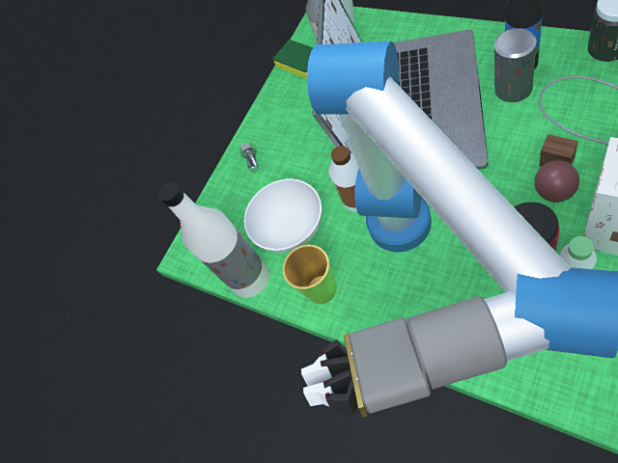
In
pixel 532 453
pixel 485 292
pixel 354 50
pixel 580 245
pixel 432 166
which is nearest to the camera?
pixel 432 166

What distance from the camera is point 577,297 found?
0.519 m

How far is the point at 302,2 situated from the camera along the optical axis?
233.7 centimetres

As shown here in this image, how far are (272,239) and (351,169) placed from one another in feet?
0.684

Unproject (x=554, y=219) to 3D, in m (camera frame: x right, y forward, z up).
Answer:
(0.337, 0.783, 0.017)

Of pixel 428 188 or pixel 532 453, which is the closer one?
pixel 428 188

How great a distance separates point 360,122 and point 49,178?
1.957 meters

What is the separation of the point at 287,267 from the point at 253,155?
310 mm

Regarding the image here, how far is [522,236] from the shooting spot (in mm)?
555

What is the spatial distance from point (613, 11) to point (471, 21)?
28.5cm

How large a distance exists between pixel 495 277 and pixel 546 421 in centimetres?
33.6

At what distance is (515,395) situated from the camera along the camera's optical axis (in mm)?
813

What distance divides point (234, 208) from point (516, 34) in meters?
0.589

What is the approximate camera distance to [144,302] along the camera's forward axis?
1871mm

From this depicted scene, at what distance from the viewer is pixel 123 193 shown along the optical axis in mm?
2125

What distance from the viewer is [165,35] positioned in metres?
2.491

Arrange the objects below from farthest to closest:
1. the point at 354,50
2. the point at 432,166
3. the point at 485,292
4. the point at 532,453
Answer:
the point at 532,453 → the point at 485,292 → the point at 354,50 → the point at 432,166

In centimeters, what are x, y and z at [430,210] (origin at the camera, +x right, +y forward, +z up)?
(20.9, 98.8, 3.6)

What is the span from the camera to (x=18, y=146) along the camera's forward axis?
7.947ft

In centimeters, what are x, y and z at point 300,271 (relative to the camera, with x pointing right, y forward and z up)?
(-1.4, 95.1, -6.7)

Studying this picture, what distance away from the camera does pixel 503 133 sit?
1018 mm

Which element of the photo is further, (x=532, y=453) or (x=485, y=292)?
(x=532, y=453)

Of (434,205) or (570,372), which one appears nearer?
(434,205)
